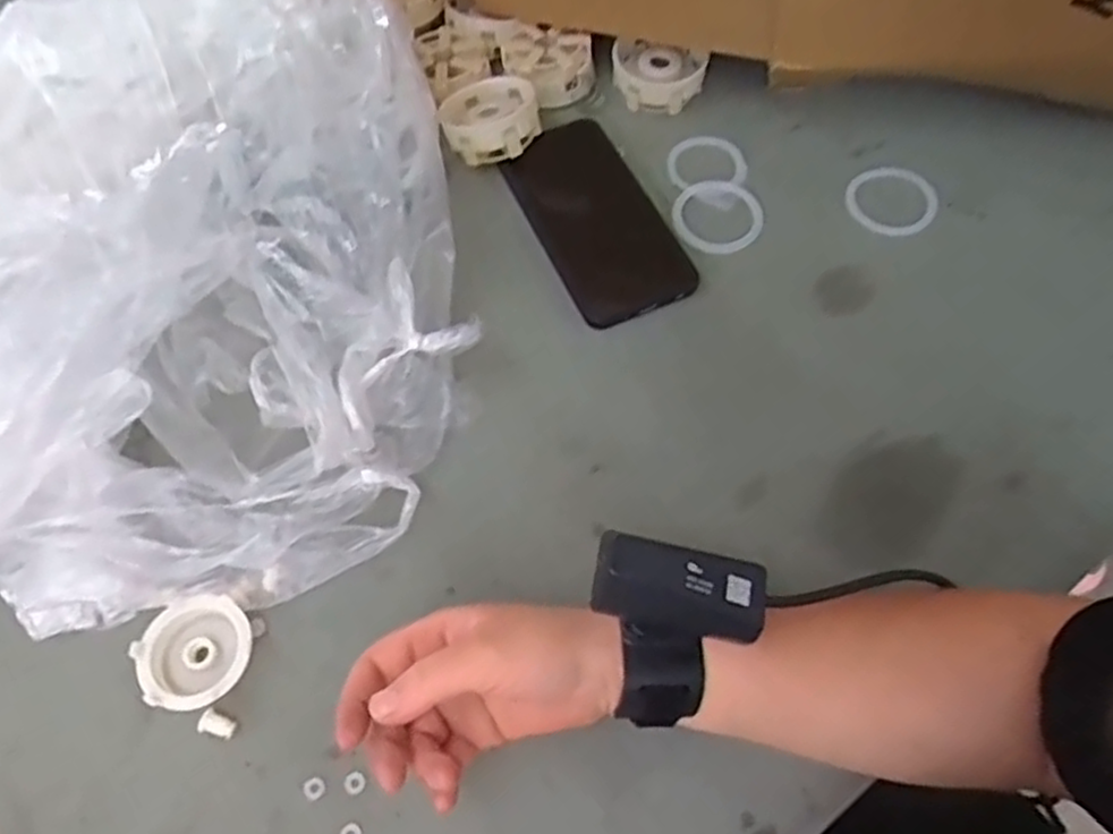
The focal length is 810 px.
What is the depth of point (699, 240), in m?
0.530
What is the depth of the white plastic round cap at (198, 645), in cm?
39.9
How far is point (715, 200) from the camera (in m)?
0.552
